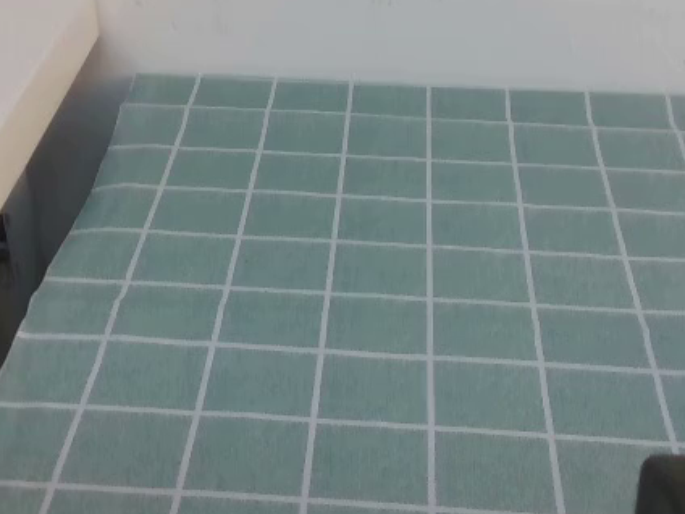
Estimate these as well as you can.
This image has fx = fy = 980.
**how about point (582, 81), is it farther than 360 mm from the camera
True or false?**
True.

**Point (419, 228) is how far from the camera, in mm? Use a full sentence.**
Relative to the camera, point (419, 228) sits at a depth of 508 mm.

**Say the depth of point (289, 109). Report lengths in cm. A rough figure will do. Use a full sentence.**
The camera is separated from point (289, 109) by 60 cm.

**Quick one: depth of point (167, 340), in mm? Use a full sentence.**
Seen from the camera, point (167, 340) lies at a depth of 435 mm.

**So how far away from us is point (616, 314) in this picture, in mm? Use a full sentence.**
The estimated depth of point (616, 314) from the camera is 458 mm.

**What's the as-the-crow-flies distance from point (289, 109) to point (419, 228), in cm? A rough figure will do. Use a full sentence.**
The distance of point (289, 109) from point (419, 228) is about 14 cm.

